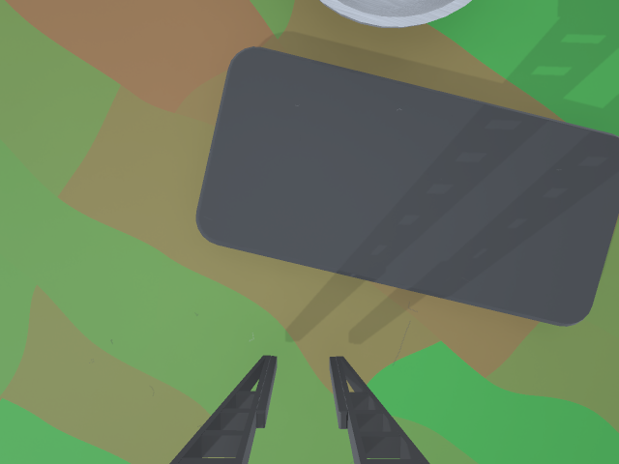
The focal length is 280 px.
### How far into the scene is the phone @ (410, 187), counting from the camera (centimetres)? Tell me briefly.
Measured from the camera, the phone @ (410, 187) is 9.7 centimetres away.

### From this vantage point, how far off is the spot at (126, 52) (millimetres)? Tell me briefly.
The range from the camera to the spot at (126, 52) is 103 millimetres.

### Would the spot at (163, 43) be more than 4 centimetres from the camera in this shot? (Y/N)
Y

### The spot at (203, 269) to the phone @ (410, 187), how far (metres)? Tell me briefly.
The segment joining the spot at (203, 269) and the phone @ (410, 187) has a length of 0.083 metres.

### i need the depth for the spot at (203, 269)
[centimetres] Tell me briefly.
The estimated depth of the spot at (203, 269) from the camera is 10.7 centimetres.

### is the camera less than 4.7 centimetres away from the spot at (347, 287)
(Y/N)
N

